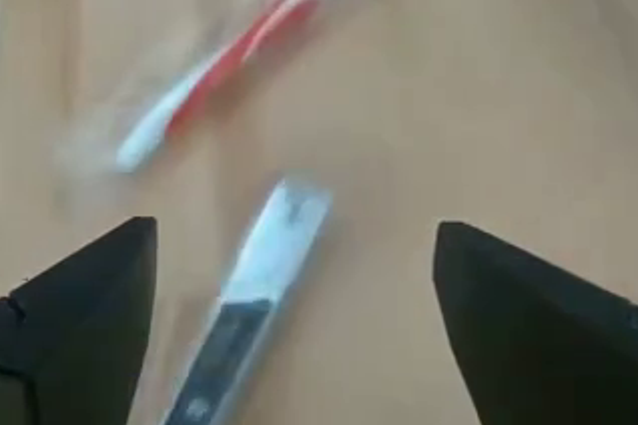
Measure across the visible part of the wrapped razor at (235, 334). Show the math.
Actual size ~ 1.5 cm
Opposite edges: (209, 323), (264, 348)
Size in the image = sqrt((264 - 209)**2 + (348 - 323)**2) = 60 px
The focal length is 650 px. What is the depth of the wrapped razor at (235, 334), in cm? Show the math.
Depth = focal length * actual size / size in the image = 650 * 1.5 / 60 = 16.2 cm
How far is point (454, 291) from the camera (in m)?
0.10
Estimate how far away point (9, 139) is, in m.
0.22
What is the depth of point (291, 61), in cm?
21.7
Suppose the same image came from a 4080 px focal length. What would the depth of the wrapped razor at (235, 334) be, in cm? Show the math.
Depth = focal length * actual size / size in the image = 4080 * 1.5 / 60 = 102.0 cm
